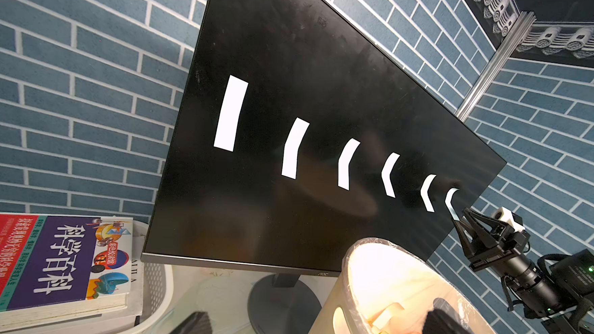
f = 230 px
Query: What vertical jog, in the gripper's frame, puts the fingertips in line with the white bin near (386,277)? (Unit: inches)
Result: It's 9.4 inches down in the gripper's frame.
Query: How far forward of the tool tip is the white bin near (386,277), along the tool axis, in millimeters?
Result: Around 238 millimeters forward.
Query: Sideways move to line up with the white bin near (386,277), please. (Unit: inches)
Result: That's 5.0 inches right.
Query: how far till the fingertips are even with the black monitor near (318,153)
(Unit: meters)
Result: Estimated 0.247 meters.
